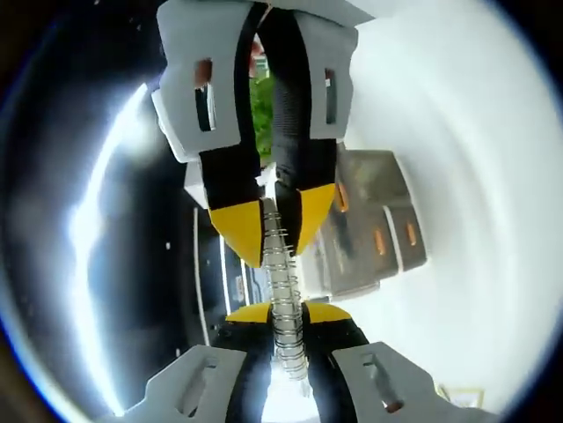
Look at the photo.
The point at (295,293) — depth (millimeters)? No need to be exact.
91 millimeters

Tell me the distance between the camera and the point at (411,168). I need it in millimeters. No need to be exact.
149 millimeters

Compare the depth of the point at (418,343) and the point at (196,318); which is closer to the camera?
The point at (418,343)

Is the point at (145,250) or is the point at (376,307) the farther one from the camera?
The point at (145,250)

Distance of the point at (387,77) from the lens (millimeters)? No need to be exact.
142 millimeters

